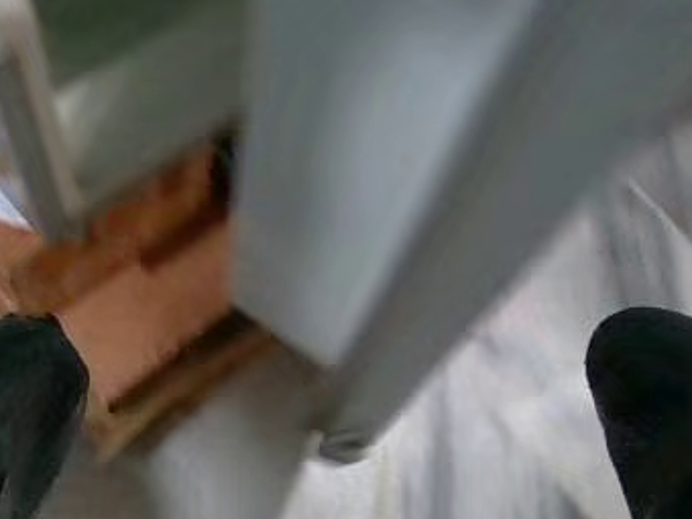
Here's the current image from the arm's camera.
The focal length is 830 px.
How far away does the spot at (231, 416) sit from the point where this was shot in cm? No need to be exact. Answer: Approx. 75 centimeters
How far away does the spot at (163, 489) sit from the point where this was shot in cm? No need to be exact. Answer: Approx. 71 centimeters
How far away does the spot at (678, 167) sit from the point where this was shot in cm? No need to be exact. Answer: Approx. 95 centimeters
How far away does the spot at (235, 487) sit from the point where this was shot in cm? No need to be exact. Answer: Approx. 73 centimeters
How far away does the spot at (55, 438) sit from the point where this was shot in cm? No need to be exact. Answer: Approx. 9 centimeters
